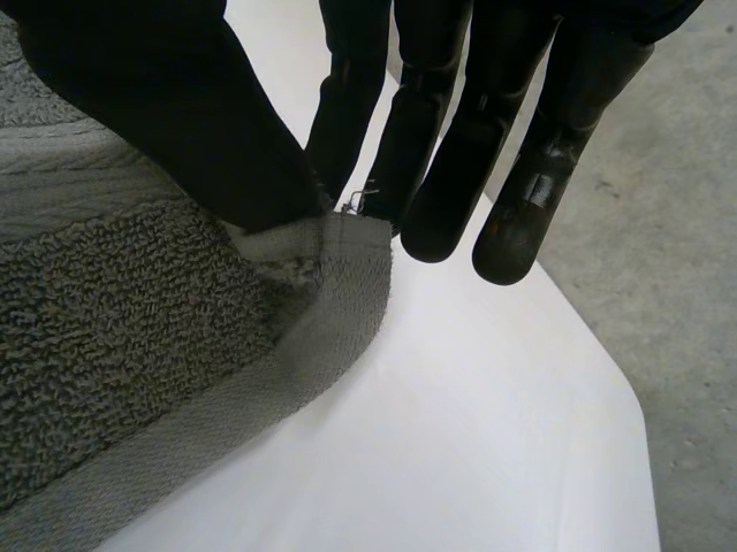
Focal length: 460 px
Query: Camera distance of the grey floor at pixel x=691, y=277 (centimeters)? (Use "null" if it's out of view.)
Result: 47.9
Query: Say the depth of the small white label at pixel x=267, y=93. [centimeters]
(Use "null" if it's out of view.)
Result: null
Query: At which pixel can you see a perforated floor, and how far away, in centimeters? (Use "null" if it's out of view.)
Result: null
